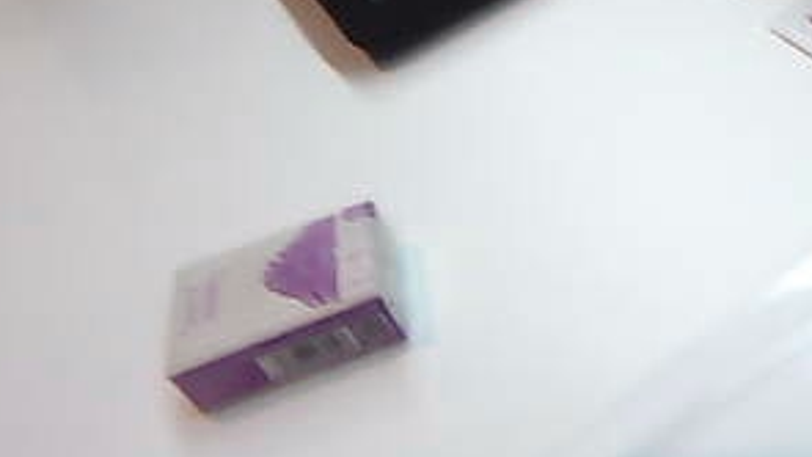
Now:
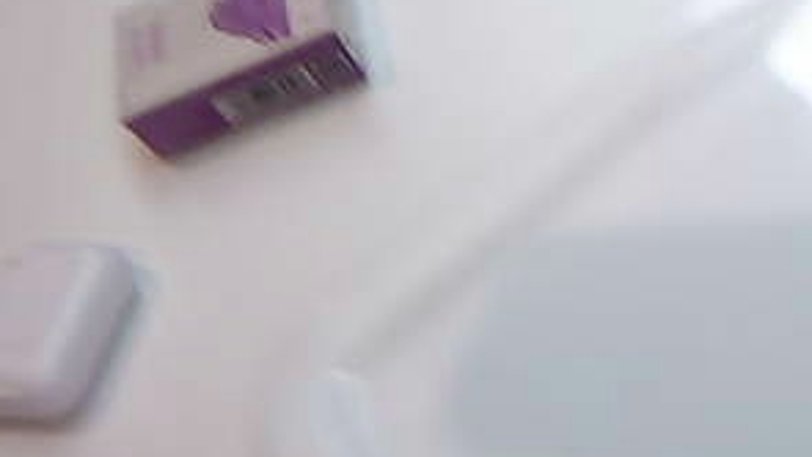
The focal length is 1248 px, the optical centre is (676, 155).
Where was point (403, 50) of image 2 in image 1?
[445, 311]
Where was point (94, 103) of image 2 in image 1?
[143, 356]
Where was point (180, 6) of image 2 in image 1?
[237, 266]
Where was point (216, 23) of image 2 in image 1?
[269, 284]
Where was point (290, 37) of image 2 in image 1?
[337, 300]
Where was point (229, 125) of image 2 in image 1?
[271, 381]
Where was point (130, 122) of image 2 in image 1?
[176, 377]
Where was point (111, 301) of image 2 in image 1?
out of view
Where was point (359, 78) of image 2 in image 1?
[400, 338]
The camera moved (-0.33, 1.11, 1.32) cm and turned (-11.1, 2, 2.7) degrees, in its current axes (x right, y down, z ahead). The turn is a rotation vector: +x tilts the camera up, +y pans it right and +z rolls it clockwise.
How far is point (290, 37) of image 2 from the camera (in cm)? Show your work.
In image 1: (337, 300)
Lens distortion: small
Without the rotation = (337, 300) rotated by (11.1, -2, -2.7) degrees = (293, 75)
Parallax in y = 75 - 37 = 38 px
Pixels from centre = 75 - 155 = -80 px
Depth = (focal length × move down - pixels from centre × move ahead) / parallax = (1248 × 1.11 - (-80) × 1.32) / 38 = (1385.28 - (-105.6)) / 38 = 1490.88 / 38 = 39.2 cm
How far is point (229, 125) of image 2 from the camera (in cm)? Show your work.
In image 1: (271, 381)
Lens distortion: small
Without the rotation = (271, 381) rotated by (11.1, -2, -2.7) degrees = (235, 158)
Parallax in y = 158 - 125 = 33 px
Pixels from centre = 158 - 155 = 3 px
Depth = (focal length × move down - pixels from centre × move ahead) / parallax = (1248 × 1.11 - 3 × 1.32) / 33 = (1385.28 - 3.96) / 33 = 1381.32 / 33 = 41.9 cm
